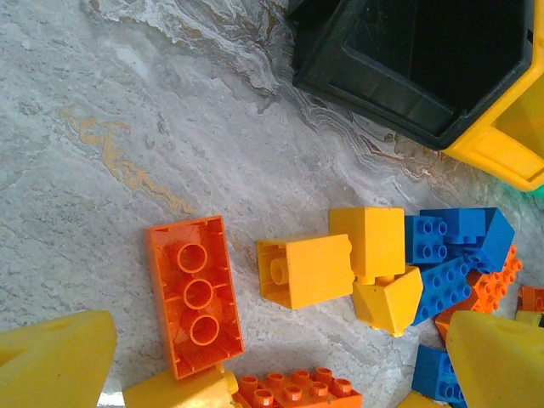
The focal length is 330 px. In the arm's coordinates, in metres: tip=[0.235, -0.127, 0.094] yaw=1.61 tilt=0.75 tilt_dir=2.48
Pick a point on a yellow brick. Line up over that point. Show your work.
Yellow brick: pixel (375, 229)
Spot straight below the gripper: (207, 296)
Offset right in the image ≈ 0.090 m
Offset up in the image ≈ 0.029 m
Image right, in the arm's axes = (cos(yaw), sin(yaw)) = (cos(1.61), sin(1.61)) = (-0.039, 0.999)
Image up, in the arm's axes = (-sin(yaw), cos(yaw)) = (-0.999, -0.039)
Move = offset right × image right + offset up × image up = 0.090 × (-0.039, 0.999) + 0.029 × (-0.999, -0.039) = (-0.032, 0.089) m
New position = tip + move = (0.235, -0.127) + (-0.032, 0.089) = (0.203, -0.038) m
Length of the move = √((-0.032)² + 0.089²) = 0.095 m
Already lined up (within 0.02 m)? 0.095 ≥ 0.02, so no
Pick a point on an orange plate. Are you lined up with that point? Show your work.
Orange plate: pixel (188, 255)
Spot straight below the gripper: (207, 296)
Offset right in the image ≈ -0.008 m
Offset up in the image ≈ 0.017 m
Image right, in the arm's axes = (cos(yaw), sin(yaw)) = (cos(1.61), sin(1.61)) = (-0.039, 0.999)
Image up, in the arm's axes = (-sin(yaw), cos(yaw)) = (-0.999, -0.039)
Move = offset right × image right + offset up × image up = -0.008 × (-0.039, 0.999) + 0.017 × (-0.999, -0.039) = (-0.017, -0.009) m
New position = tip + move = (0.235, -0.127) + (-0.017, -0.009) = (0.218, -0.136) m
Length of the move = √((-0.017)² + (-0.009)²) = 0.019 m
Lined up (within 0.02 m)? 0.019 < 0.02, so yes
